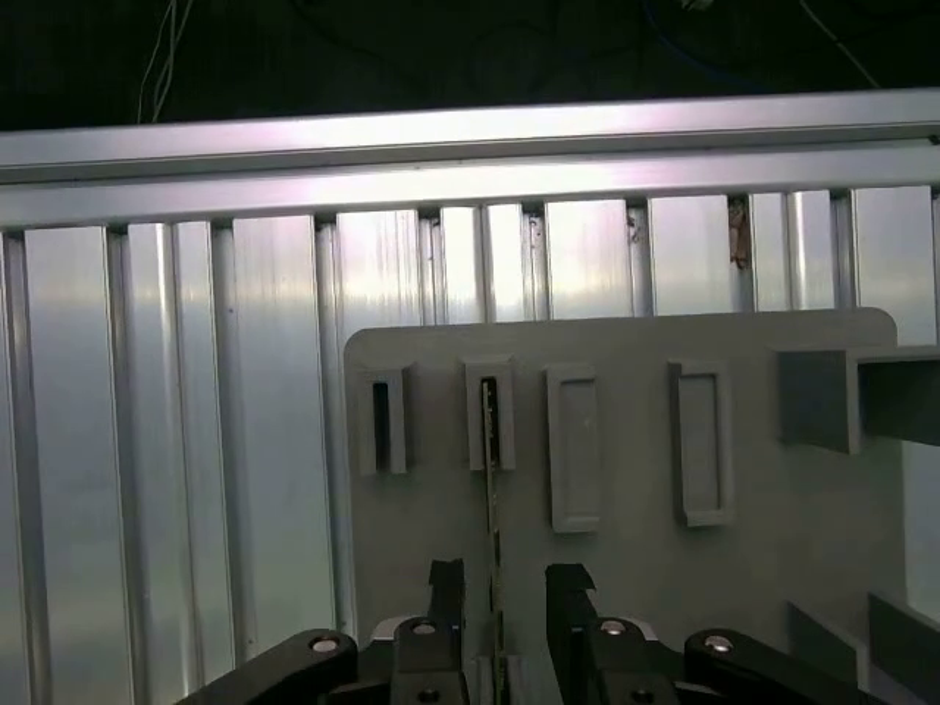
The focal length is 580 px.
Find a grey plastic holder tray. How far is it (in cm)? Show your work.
Location: (804, 520)
Edges: (353, 521), (900, 496)
Span in the image = √((900 − 353)² + (521 − 496)²) = 548 px
Physical span ≈ 20.6 cm
Distance from the camera = focal length × physical span ÷ span in the image = 580 × 20.6 ÷ 548 = 21.8 cm
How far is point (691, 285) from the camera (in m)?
0.22
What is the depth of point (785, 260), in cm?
22.4
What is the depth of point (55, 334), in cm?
22.1
